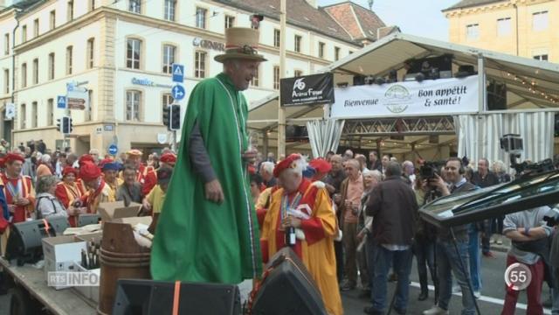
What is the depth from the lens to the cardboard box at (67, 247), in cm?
406.6
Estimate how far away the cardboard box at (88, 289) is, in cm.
366.4
